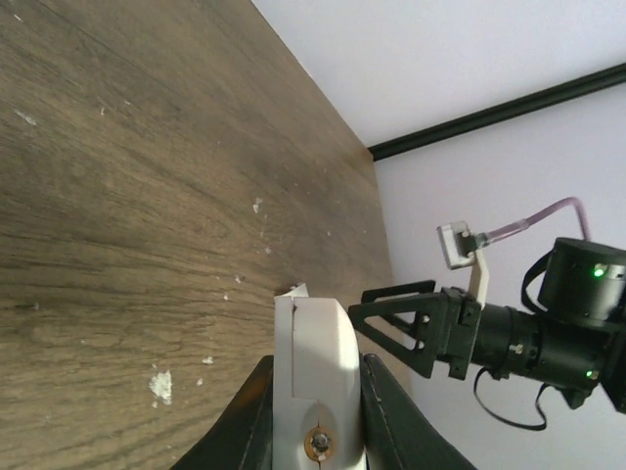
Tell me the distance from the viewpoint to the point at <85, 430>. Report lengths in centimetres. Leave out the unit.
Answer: 18.6
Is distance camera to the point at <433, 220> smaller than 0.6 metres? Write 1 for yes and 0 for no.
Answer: 0
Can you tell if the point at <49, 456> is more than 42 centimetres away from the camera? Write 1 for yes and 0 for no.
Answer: 0
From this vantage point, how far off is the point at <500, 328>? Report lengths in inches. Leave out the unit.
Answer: 12.6
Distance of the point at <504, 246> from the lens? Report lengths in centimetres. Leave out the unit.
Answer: 77.2
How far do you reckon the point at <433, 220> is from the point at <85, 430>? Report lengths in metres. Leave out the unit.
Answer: 0.768
